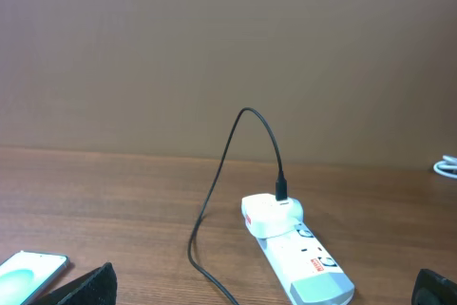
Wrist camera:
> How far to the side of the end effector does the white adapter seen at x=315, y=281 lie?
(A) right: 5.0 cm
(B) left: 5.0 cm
A
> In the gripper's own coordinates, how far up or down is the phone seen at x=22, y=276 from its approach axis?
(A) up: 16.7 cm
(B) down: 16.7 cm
B
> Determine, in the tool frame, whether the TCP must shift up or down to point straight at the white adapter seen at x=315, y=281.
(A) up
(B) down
B
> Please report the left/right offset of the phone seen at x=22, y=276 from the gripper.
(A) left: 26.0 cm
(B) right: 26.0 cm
A
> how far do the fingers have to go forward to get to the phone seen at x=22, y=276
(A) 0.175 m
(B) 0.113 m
A
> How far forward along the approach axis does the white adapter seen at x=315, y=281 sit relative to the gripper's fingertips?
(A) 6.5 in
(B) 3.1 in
A
